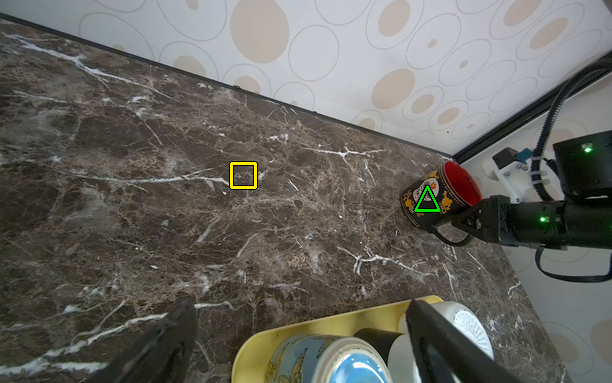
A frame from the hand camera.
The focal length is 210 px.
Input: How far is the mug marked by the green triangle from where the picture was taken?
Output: 43.5 cm
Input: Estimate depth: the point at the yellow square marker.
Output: 34.9 cm
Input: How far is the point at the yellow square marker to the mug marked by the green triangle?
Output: 36.3 cm
